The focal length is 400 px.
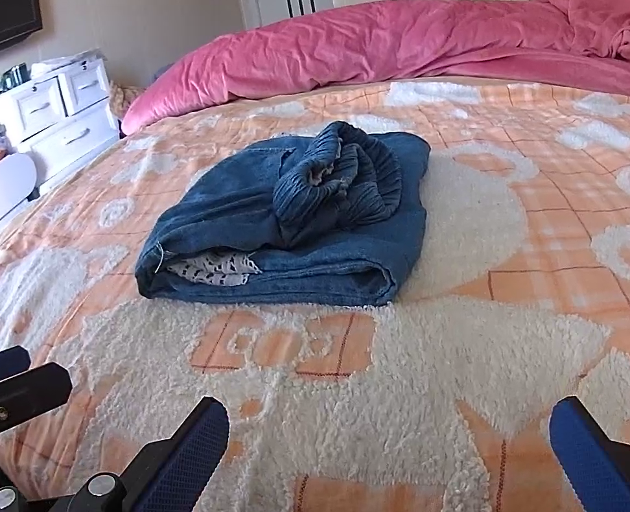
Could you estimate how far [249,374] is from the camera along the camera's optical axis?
0.19m

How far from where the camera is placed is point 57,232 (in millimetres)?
469

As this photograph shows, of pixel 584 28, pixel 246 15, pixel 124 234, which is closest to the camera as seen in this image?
pixel 124 234

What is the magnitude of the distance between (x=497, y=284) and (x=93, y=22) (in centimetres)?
248.0

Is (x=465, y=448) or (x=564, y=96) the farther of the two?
(x=564, y=96)

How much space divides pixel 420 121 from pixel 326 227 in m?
0.30

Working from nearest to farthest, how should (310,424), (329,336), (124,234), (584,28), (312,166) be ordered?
1. (310,424)
2. (329,336)
3. (312,166)
4. (124,234)
5. (584,28)

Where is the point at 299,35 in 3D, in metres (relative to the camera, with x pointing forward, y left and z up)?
(0.850, 0.056, 0.525)

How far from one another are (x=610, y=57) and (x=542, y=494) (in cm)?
87.2

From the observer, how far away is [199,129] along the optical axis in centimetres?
73.1

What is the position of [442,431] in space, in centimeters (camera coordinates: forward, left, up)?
(14.2, -4.9, -7.0)

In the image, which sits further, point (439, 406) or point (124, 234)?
point (124, 234)

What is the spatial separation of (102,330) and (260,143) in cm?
22.4

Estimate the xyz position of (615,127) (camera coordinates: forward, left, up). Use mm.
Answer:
(376, -363, 175)

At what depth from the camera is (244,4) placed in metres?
3.10

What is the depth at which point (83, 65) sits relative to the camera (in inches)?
55.20

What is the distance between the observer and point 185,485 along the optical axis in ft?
0.27

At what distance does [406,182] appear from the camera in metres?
0.30

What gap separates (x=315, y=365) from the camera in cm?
19.0

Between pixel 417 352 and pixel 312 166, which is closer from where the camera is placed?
pixel 417 352

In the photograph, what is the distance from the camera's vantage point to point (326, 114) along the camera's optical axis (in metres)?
0.61

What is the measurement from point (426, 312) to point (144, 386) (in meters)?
0.16

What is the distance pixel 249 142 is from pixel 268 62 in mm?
434
